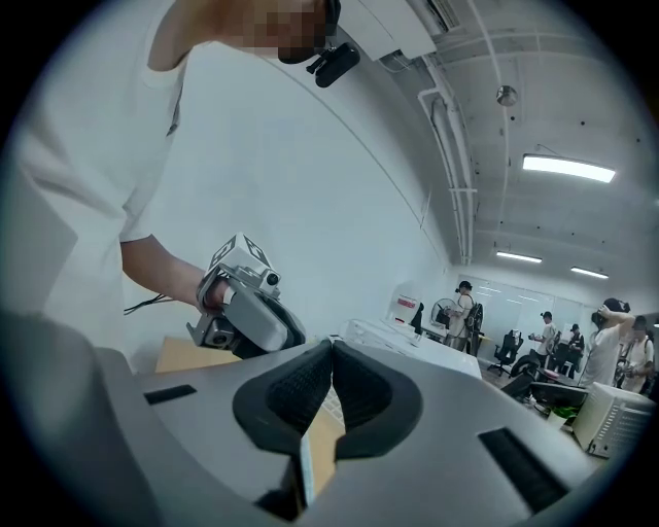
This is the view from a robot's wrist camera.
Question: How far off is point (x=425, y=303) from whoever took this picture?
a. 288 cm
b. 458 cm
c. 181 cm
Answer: a.

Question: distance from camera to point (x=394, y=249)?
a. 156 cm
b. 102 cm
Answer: a.

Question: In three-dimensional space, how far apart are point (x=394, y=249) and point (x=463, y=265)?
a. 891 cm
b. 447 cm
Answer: b.

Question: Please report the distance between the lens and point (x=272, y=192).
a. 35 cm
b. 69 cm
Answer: b.

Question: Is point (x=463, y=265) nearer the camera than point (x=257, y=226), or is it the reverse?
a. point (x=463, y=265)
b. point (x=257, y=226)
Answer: b.

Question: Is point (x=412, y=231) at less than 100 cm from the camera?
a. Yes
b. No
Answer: b.

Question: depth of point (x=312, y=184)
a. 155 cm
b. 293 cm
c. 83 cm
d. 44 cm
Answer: c.

